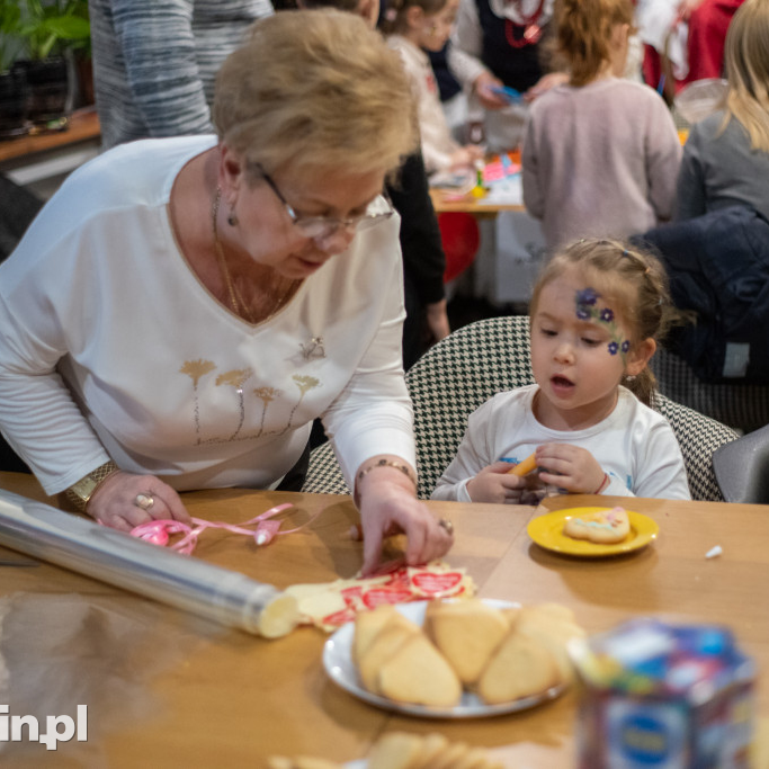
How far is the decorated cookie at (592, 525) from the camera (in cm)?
134.2
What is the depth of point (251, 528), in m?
1.431
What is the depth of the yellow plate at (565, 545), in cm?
135.1
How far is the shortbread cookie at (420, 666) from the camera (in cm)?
101.5
